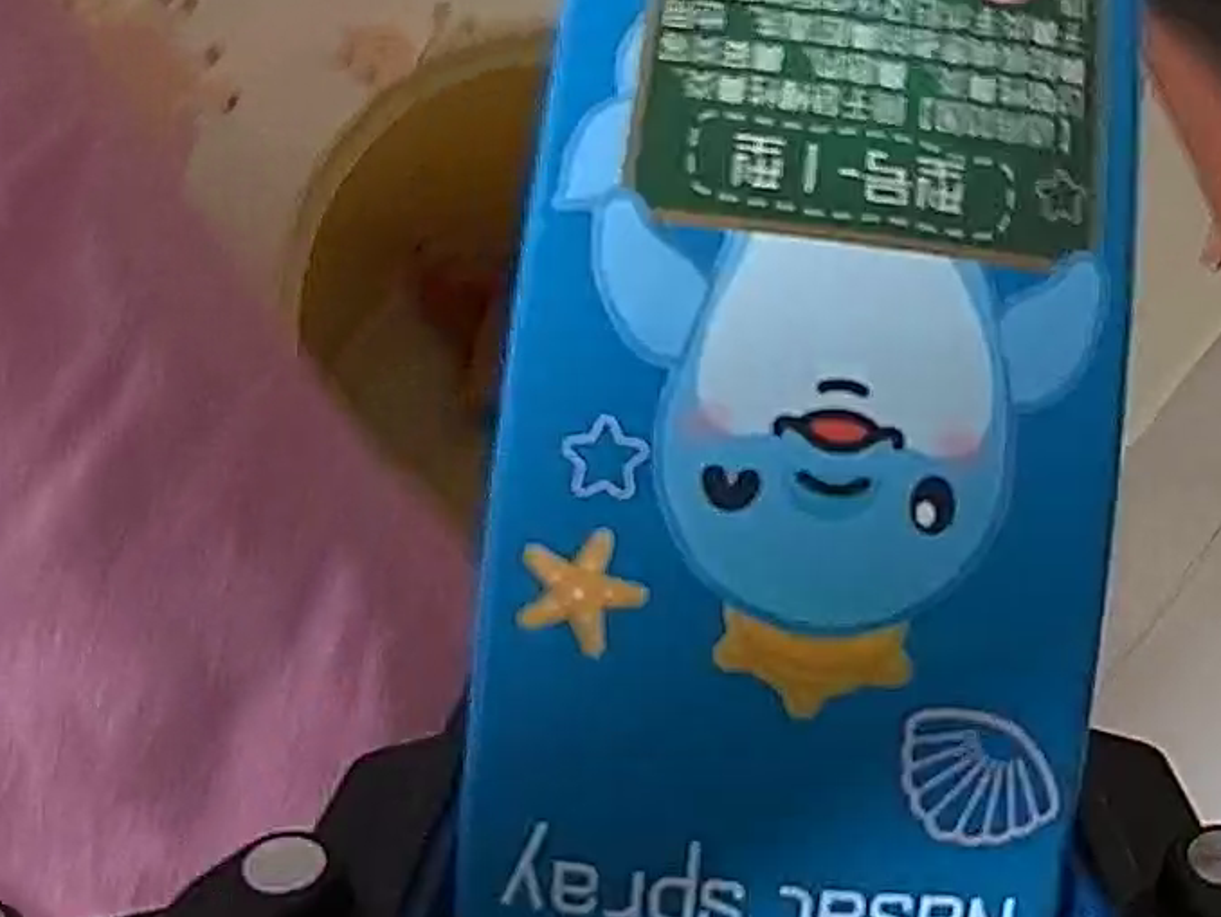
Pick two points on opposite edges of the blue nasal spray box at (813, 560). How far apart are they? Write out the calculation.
Real size ~ 4.5 cm
Edges: (486, 521), (1103, 595)
Apparent size = sqrt((1103 - 486)**2 + (595 - 521)**2) = 621 px
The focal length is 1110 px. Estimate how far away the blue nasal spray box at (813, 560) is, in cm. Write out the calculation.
Depth = focal length * real size / apparent size = 1110 * 4.5 / 621 = 8.0 cm
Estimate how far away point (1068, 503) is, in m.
0.08
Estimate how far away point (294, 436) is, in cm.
21.1
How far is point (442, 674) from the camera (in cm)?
20.4
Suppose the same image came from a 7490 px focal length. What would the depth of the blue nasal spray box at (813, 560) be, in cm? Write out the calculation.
Depth = focal length * real size / apparent size = 7490 * 4.5 / 621 = 54.3 cm
